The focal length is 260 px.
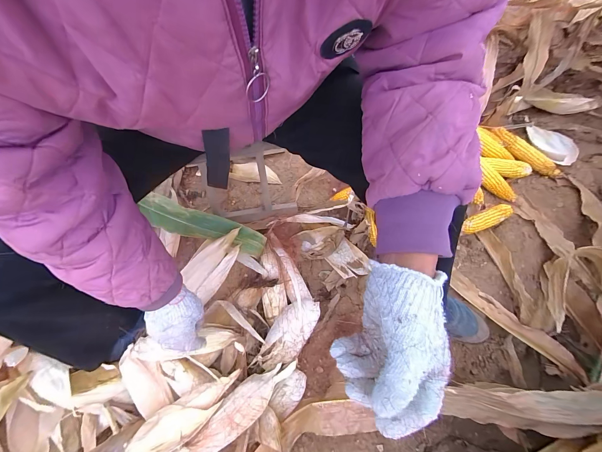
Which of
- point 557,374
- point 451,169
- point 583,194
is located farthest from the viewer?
point 583,194

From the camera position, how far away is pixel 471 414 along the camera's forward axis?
0.493 metres

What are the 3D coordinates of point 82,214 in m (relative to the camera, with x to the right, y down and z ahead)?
(-0.214, -0.011, 0.257)

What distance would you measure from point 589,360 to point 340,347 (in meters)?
0.749

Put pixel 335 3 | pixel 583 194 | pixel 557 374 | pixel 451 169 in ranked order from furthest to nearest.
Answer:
pixel 583 194 > pixel 557 374 > pixel 451 169 > pixel 335 3

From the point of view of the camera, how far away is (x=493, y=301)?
1.971 ft

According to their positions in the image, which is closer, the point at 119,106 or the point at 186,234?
the point at 119,106

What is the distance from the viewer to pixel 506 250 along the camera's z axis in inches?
25.44

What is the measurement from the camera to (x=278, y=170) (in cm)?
82.1

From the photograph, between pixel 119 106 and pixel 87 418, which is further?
pixel 87 418

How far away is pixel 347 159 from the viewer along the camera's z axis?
392 mm

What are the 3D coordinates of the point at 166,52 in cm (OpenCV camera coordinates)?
(-7.9, -10.2, 15.5)

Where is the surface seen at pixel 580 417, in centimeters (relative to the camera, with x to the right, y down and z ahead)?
(46.8, 32.0, 44.0)

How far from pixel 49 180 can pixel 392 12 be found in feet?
1.030

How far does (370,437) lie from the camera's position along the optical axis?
20.42 inches

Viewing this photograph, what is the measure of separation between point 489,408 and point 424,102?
1.811 feet

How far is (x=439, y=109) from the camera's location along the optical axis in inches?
8.71

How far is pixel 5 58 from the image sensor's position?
0.129 m

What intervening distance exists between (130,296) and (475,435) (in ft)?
2.517

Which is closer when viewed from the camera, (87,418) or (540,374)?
(87,418)

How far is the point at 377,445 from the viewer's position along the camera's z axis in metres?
0.514

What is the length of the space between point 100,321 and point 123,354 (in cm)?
14.2

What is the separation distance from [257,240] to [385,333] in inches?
18.37
